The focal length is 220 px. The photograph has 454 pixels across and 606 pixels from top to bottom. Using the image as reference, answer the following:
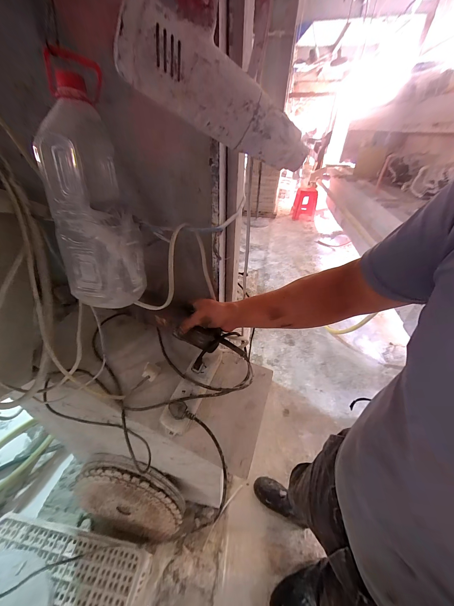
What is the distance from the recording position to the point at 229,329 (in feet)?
1.448

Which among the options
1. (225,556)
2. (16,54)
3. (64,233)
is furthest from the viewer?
(225,556)

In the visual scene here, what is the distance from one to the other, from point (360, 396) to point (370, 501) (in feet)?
4.419

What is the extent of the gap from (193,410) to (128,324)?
10.33 inches

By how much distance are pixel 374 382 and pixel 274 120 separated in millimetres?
1635

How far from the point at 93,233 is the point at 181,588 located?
3.911 feet

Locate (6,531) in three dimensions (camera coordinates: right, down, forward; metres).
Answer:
(-0.774, 0.799, 0.787)

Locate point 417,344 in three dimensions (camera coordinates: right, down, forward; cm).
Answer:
(21.0, 4.6, 24.9)

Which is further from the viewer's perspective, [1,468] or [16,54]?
[1,468]

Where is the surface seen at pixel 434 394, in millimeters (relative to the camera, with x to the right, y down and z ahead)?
(211, 93, 229)

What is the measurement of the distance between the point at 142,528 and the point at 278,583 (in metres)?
0.527

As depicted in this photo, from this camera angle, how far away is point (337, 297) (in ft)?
1.178

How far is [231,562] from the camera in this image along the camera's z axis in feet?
2.754

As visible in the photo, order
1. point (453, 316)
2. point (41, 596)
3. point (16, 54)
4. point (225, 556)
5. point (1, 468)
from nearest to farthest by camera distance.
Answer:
point (453, 316)
point (16, 54)
point (41, 596)
point (225, 556)
point (1, 468)

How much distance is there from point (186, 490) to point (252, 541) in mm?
316

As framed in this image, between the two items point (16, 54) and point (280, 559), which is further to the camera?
point (280, 559)

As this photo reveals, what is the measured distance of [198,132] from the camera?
339 millimetres

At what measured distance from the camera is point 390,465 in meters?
0.223

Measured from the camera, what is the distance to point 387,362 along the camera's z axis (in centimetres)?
158.3

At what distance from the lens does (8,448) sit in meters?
1.221

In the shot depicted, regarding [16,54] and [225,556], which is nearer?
[16,54]

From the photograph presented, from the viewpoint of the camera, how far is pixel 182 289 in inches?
23.09

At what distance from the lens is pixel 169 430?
1.383 ft
